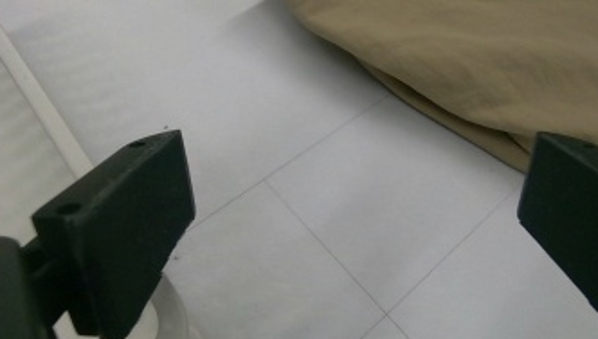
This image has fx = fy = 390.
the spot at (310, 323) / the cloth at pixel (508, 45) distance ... 6.6 in
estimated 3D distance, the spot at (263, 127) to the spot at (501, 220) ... 5.5 in
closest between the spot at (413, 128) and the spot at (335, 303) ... the spot at (335, 303)
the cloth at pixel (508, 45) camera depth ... 7.7 in
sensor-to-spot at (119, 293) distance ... 2.8 in
